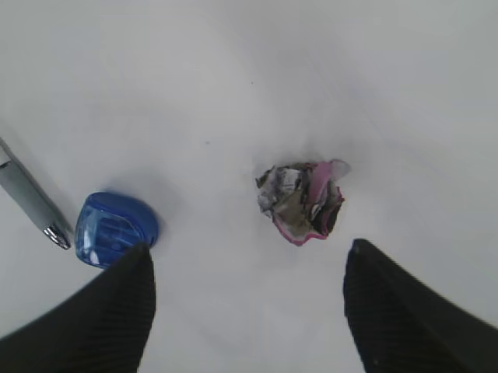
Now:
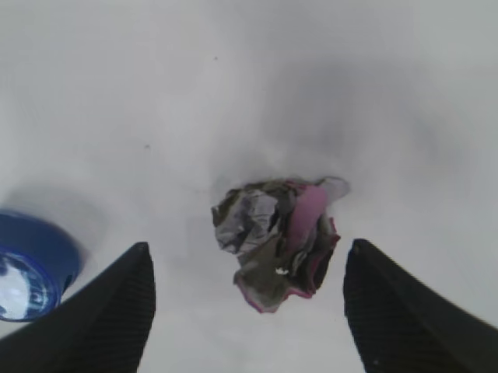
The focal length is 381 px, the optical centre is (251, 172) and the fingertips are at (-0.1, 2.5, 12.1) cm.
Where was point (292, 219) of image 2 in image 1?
[310, 186]
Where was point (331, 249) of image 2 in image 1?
[338, 205]
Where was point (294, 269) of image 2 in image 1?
[313, 216]
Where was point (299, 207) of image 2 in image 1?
[315, 175]
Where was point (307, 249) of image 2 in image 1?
[321, 203]
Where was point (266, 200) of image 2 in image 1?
[292, 172]
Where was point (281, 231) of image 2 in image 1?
[303, 188]
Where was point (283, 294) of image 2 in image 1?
[305, 233]
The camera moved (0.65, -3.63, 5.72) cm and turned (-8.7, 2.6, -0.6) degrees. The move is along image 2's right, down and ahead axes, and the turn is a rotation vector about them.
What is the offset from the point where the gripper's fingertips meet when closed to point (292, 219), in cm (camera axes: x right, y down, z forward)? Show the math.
Match in image 1: (310, 186)
Lens distortion: small
Without the rotation = (310, 186) rotated by (8.7, -2.6, 0.6) degrees = (293, 129)
Shift in y = 129 - 219 = -90 px
Pixels from centre = 129 - 172 = -43 px
Depth = (focal length * move down - pixels from centre * move ahead) / shift = (381 * (-3.63) - (-43) * 5.72) / (-90) = (-1383.03 - (-245.96)) / (-90) = -1137.07 / (-90) = 12.6 cm
Right of the camera = (x - centre x) * depth / focal length = (292 - 251) * 12.6 / 381 = 1.4 cm
Down from the camera = (y - centre y) * depth / focal length = (219 - 172) * 12.6 / 381 = 1.6 cm
From the fingertips = (right, down, depth) - fingertips = (1.4, 1.6, 12.6) - (-0.1, 2.5, 12.1) = (1.5, -0.9, 0.5) cm
Would the fingertips close on that exact spot? maybe
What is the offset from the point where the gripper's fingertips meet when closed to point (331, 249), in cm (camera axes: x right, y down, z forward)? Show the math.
Match in image 1: (338, 205)
Lens distortion: small
Without the rotation = (338, 205) rotated by (8.7, -2.6, 0.6) degrees = (320, 148)
Shift in y = 148 - 249 = -101 px
Pixels from centre = 148 - 172 = -24 px
Depth = (focal length * move down - pixels from centre * move ahead) / shift = (381 * (-3.63) - (-24) * 5.72) / (-101) = (-1383.03 - (-137.28)) / (-101) = -1245.75 / (-101) = 12.3 cm
Right of the camera = (x - centre x) * depth / focal length = (331 - 251) * 12.3 / 381 = 2.6 cm
Down from the camera = (y - centre y) * depth / focal length = (249 - 172) * 12.3 / 381 = 2.5 cm
From the fingertips = (right, down, depth) - fingertips = (2.6, 2.5, 12.3) - (-0.1, 2.5, 12.1) = (2.7, 0.0, 0.2) cm
Would the fingertips close on that exact spot? maybe
